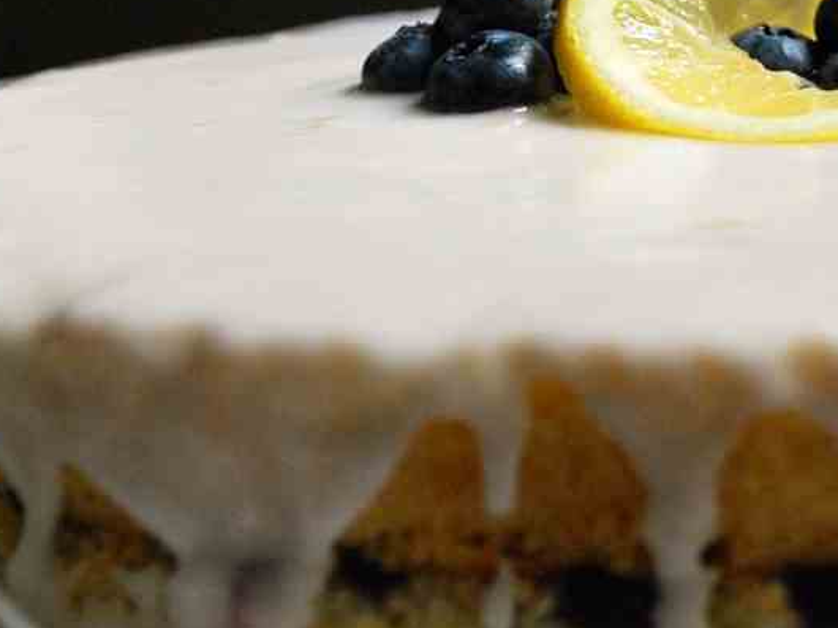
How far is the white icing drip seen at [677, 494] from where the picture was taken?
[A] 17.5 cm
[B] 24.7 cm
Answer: [B] 24.7 cm
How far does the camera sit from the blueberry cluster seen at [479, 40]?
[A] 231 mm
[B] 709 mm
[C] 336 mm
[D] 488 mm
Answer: [C] 336 mm
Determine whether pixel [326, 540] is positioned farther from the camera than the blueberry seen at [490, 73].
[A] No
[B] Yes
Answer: [A] No
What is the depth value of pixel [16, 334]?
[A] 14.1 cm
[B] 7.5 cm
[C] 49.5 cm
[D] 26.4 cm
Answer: [D] 26.4 cm
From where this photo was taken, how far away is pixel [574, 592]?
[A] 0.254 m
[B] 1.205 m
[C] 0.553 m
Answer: [A] 0.254 m
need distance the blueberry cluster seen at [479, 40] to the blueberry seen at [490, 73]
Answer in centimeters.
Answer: 0.9 cm.
